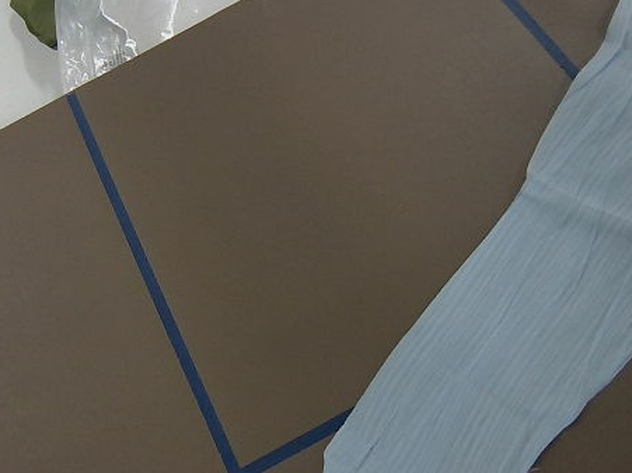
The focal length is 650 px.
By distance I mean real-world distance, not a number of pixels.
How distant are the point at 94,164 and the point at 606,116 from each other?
0.45 m

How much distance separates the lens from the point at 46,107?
631 mm

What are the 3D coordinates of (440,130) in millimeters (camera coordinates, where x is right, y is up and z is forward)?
(107, 91, 567)

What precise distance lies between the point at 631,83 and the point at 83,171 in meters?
0.49

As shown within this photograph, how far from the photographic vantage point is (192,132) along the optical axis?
59.9cm

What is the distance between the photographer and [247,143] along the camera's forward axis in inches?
23.13

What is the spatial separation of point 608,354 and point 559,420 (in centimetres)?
6.1

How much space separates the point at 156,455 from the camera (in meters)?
0.50

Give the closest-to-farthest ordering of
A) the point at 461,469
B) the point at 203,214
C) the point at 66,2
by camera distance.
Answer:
the point at 461,469 < the point at 203,214 < the point at 66,2

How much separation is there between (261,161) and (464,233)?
0.608 ft

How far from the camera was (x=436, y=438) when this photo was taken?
1.572 feet

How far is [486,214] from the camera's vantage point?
1.753 feet

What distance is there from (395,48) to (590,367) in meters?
0.32

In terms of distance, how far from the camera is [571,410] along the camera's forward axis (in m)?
0.47

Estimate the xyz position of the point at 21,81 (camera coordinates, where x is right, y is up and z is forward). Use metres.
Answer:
(-0.358, 0.189, 0.773)

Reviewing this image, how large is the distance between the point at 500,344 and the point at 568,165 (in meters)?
0.16

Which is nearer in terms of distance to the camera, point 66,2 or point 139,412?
point 139,412

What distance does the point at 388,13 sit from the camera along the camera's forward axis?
24.27 inches

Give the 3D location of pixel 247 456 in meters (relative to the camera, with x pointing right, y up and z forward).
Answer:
(-0.052, -0.167, 0.491)

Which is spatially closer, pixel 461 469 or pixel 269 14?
pixel 461 469

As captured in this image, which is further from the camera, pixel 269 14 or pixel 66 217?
pixel 269 14

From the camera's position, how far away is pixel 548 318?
499 mm

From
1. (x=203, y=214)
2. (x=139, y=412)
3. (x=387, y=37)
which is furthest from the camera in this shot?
(x=387, y=37)
